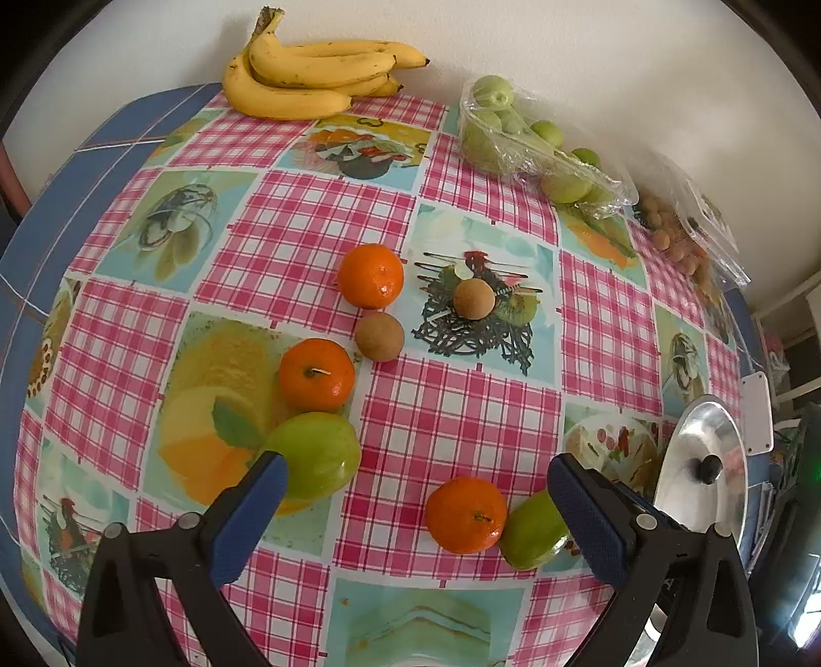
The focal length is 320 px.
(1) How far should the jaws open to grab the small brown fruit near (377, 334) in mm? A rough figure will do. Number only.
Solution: 26
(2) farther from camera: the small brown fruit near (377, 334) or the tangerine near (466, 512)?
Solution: small brown fruit
